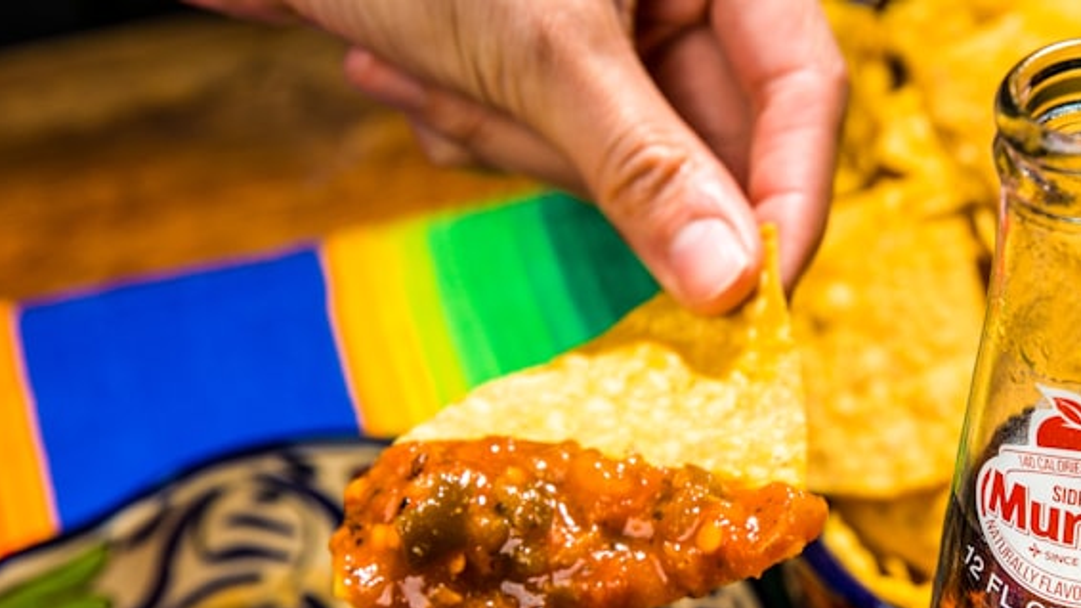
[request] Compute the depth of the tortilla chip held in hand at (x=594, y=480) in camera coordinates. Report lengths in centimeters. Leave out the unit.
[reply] 47.7
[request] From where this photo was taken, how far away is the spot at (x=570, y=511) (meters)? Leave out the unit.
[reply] 0.474
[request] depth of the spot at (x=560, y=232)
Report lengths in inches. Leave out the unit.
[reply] 28.0
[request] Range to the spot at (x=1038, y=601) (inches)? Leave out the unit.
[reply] 17.6
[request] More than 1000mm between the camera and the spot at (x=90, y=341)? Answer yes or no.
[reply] no
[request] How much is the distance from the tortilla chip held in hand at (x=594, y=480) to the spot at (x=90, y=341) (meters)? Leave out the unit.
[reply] 0.262
